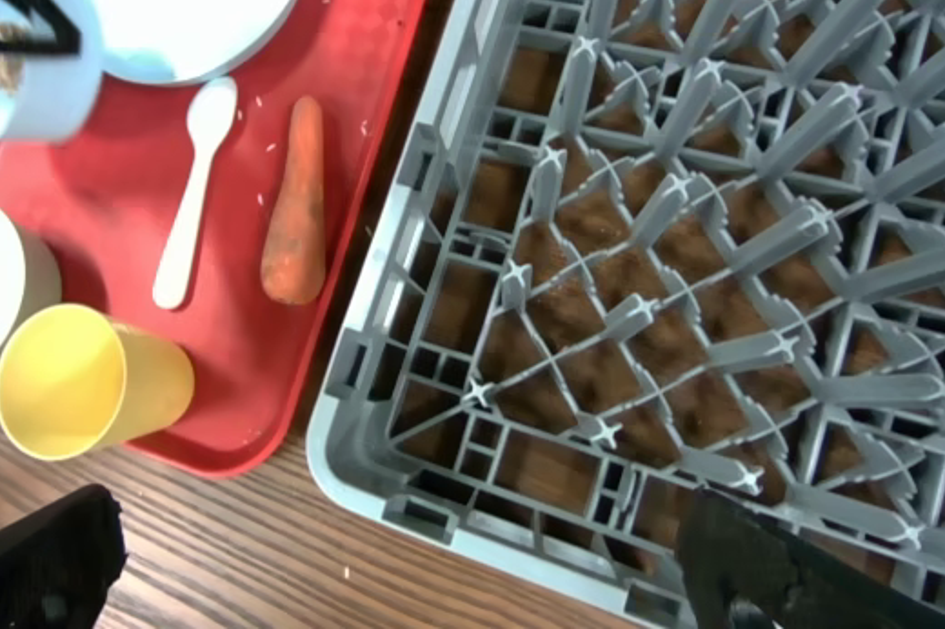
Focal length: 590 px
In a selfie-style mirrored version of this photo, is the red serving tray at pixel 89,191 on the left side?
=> No.
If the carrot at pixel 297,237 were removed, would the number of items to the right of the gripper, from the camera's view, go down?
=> No.
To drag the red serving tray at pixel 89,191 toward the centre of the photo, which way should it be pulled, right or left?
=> Right.
